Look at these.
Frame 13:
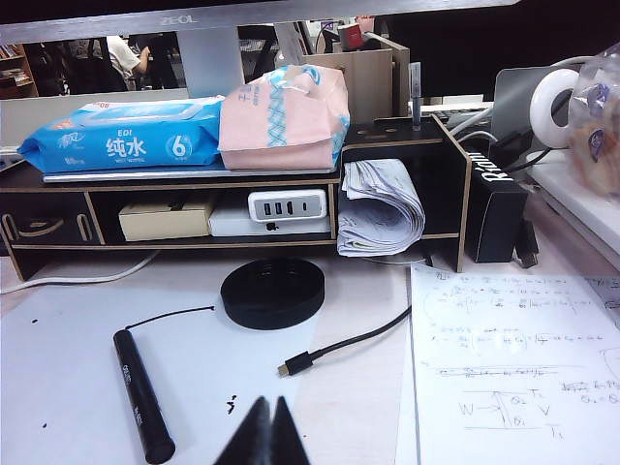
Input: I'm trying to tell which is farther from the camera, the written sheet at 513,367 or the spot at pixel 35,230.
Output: The spot at pixel 35,230
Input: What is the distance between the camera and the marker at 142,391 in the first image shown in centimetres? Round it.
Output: Roughly 31 cm
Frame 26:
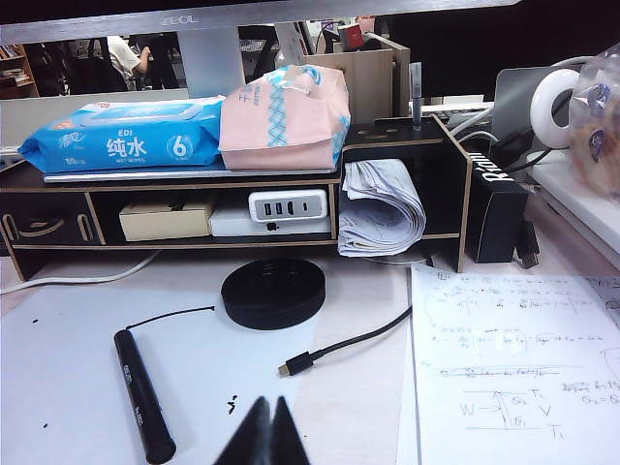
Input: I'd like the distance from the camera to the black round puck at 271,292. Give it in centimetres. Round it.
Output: Roughly 42 cm
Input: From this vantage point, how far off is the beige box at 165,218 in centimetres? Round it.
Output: Roughly 45 cm
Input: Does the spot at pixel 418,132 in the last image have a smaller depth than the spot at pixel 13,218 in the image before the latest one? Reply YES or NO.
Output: NO
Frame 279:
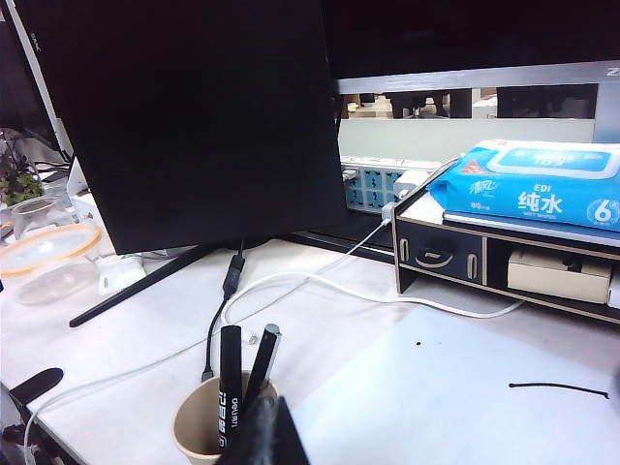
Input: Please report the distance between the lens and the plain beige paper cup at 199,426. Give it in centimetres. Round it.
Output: Roughly 32 cm
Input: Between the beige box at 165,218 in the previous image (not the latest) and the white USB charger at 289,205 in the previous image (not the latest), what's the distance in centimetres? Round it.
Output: Roughly 13 cm
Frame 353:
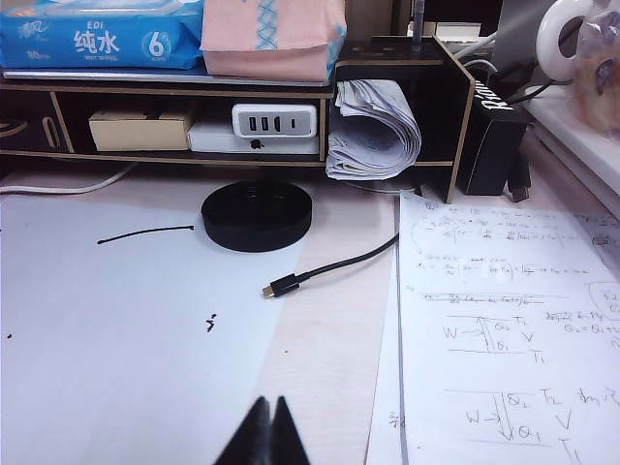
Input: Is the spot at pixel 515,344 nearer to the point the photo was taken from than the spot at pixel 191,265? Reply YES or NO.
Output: YES
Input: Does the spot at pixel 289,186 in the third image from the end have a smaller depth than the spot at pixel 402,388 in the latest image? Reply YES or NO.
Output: NO
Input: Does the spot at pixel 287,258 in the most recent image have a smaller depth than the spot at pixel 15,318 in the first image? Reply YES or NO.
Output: YES
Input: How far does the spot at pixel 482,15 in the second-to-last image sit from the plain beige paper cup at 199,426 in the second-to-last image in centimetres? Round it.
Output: Roughly 45 cm
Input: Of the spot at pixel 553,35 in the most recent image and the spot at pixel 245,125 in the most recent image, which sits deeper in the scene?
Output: The spot at pixel 553,35 in the most recent image
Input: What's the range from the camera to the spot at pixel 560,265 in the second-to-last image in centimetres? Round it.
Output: Roughly 44 cm
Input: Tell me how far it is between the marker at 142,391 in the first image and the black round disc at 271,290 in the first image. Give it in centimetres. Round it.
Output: Roughly 15 cm
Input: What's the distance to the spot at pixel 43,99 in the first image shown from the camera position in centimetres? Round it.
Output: Roughly 62 cm
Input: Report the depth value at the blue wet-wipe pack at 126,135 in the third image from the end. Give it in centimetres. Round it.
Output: Roughly 42 cm
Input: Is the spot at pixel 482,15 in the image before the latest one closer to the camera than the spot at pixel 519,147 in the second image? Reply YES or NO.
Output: YES
